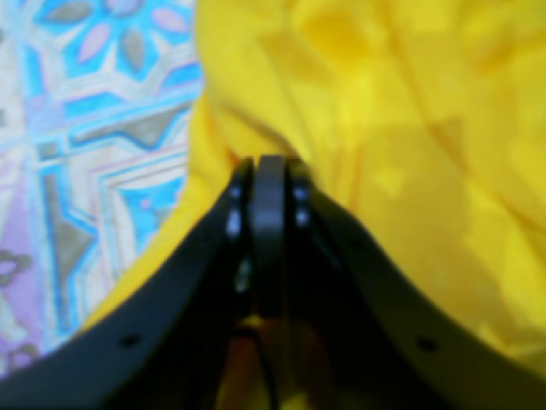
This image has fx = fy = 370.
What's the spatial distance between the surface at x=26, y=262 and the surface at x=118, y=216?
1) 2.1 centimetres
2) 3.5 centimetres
2)
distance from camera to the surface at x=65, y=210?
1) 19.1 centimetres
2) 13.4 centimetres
2)
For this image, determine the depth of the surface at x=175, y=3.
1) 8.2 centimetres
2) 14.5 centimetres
2)
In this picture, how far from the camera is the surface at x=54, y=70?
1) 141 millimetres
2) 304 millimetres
1)
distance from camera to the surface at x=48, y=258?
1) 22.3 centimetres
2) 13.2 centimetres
2)
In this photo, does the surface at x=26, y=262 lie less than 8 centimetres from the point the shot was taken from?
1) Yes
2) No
2)
